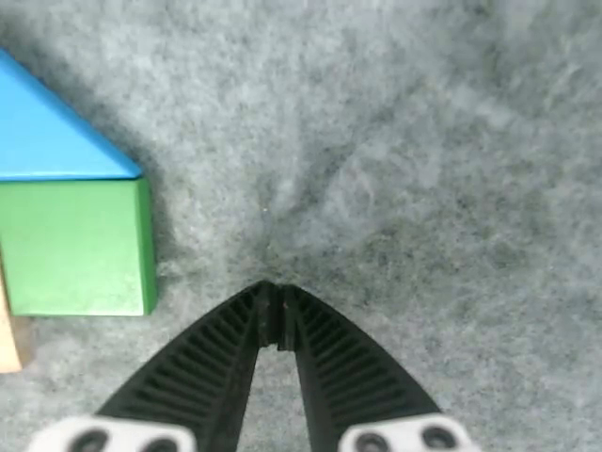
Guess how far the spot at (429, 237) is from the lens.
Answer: I'd estimate 4.5 in.
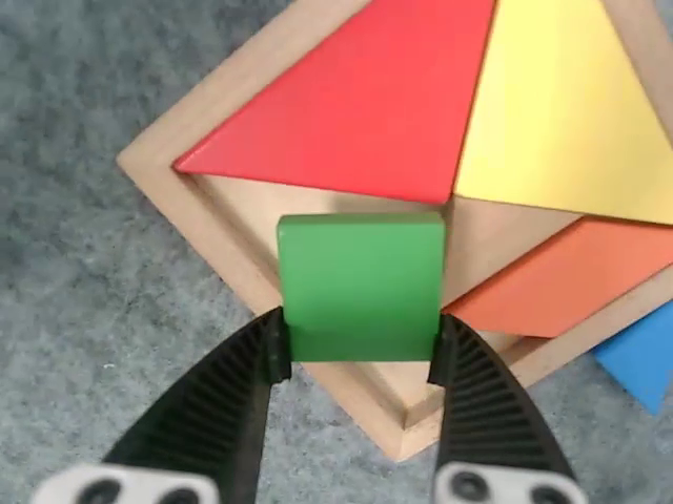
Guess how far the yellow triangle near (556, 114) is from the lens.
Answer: I'd estimate 4.5 in.
